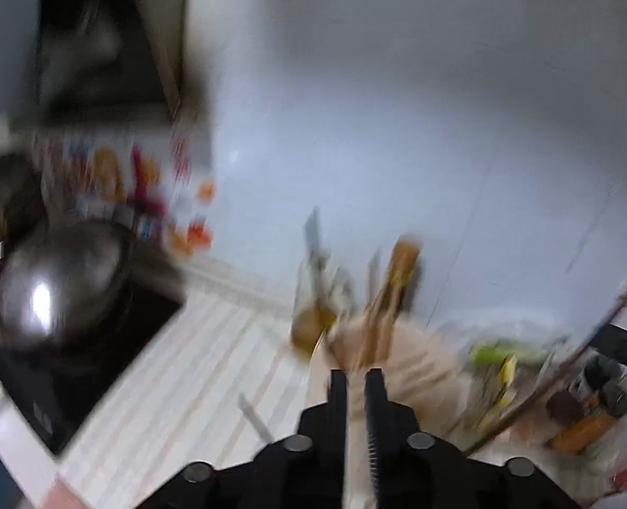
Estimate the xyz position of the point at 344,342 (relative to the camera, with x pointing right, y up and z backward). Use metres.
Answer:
(0.030, -0.086, -0.307)

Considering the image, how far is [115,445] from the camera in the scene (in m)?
0.350

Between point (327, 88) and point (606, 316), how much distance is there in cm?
50.5

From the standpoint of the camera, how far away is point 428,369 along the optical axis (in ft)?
0.908

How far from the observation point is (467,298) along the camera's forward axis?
1.400ft

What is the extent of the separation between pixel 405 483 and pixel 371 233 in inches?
15.51

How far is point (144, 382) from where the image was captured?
1.461 ft

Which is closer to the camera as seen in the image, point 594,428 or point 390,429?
point 390,429

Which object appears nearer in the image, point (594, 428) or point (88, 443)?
point (594, 428)

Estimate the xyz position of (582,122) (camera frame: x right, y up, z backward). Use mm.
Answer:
(283, 158, -241)

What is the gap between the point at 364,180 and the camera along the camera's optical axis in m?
0.402

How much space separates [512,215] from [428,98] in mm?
171

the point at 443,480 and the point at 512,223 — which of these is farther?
the point at 512,223

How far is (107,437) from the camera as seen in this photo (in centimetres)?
35.7

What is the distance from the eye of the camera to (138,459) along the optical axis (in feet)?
1.120

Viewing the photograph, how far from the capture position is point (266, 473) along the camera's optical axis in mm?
60

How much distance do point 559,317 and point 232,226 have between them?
0.541m

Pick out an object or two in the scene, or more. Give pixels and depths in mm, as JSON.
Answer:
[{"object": "cream ribbed cylindrical utensil holder", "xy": [401, 352], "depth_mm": 296}, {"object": "black cooktop", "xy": [98, 357], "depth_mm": 451}, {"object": "pale striped mat", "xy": [199, 373], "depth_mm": 474}]
